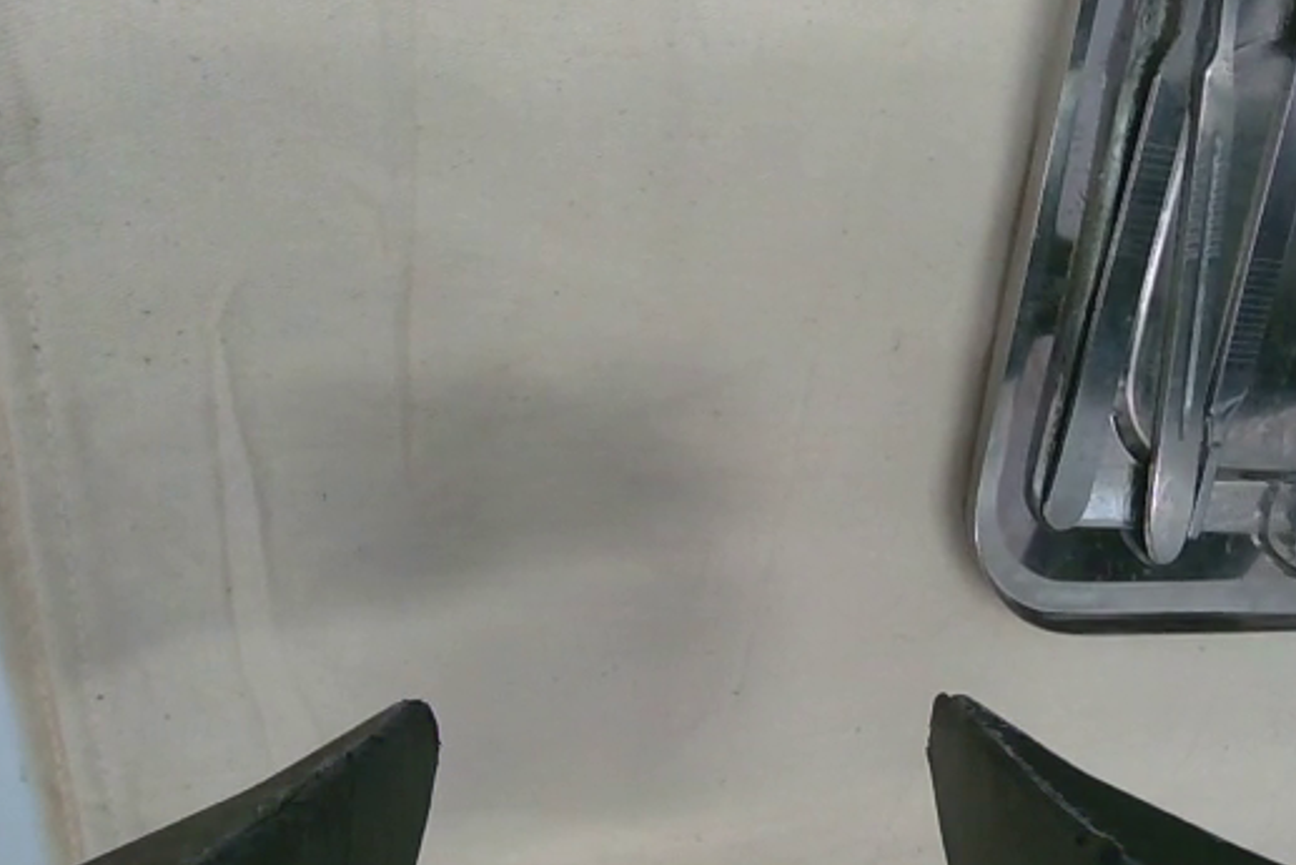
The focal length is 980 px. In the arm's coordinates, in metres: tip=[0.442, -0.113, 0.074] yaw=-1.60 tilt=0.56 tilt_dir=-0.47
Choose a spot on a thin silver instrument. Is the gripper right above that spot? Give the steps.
Thin silver instrument: pixel (1199, 254)
Going straight down, the gripper lands at: (622, 579)
Offset right in the image ≈ 0.125 m
Offset up in the image ≈ 0.064 m
Image right, in the arm's axes = (cos(yaw), sin(yaw)) = (cos(-1.60), sin(-1.60)) = (-0.029, -1.000)
Image up, in the arm's axes = (-sin(yaw), cos(yaw)) = (1.000, -0.029)
Move = offset right · image right + offset up · image up = 0.125 · (-0.029, -1.000) + 0.064 · (1.000, -0.029) = (0.060, -0.127) m
Target = tip + move = (0.442, -0.113) + (0.060, -0.127) = (0.502, -0.240) m
Distance to move = √(0.060² + (-0.127)²) = 0.140 m
Lined up (within 0.02 m)? 0.140 ≥ 0.02, so no
